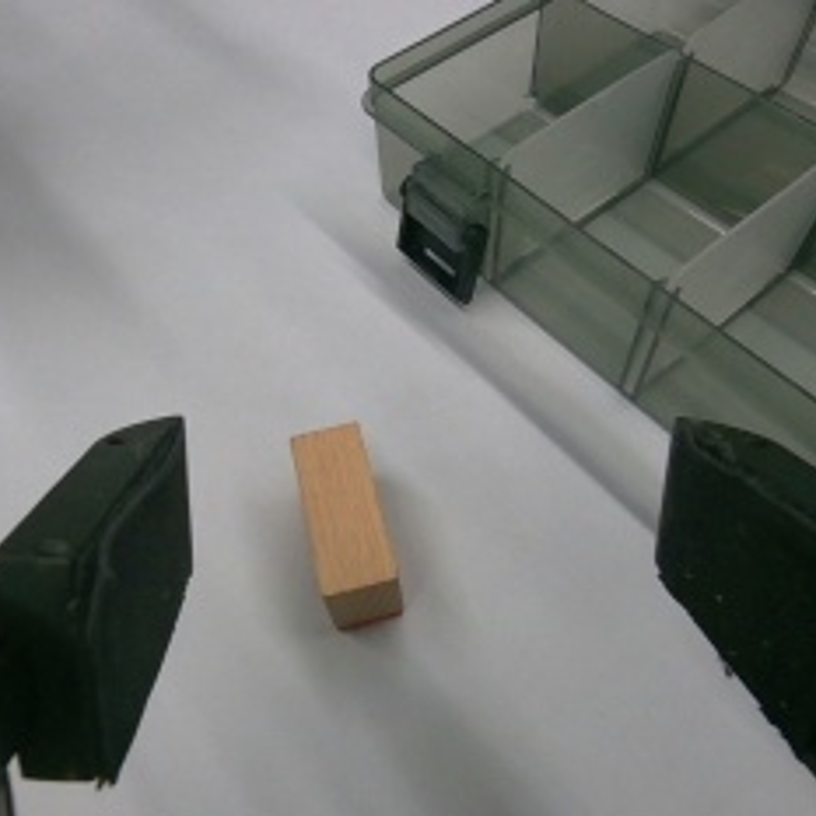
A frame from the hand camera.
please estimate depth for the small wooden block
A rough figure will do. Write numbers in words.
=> Six inches.
